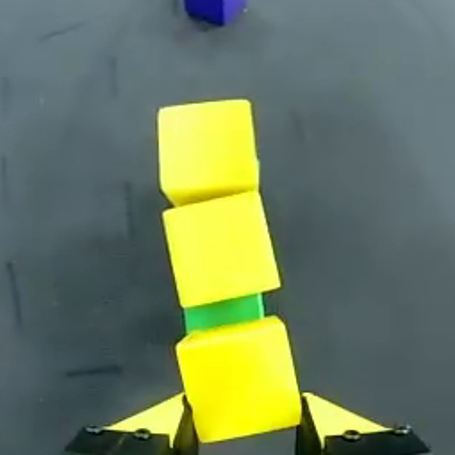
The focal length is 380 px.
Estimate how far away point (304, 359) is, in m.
0.195
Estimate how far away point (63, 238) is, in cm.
20.0
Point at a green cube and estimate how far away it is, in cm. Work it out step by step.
Pixel: (223, 313)
Edge pixels: (184, 322), (262, 305)
Apparent size = sqrt((262 - 184)^2 + (322 - 305)^2) = 80 px
True size: about 2.5 cm
Distance from the camera = focal length * true size / apparent size = 380 * 2.5 / 80 = 11.9 cm
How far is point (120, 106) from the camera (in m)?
0.208
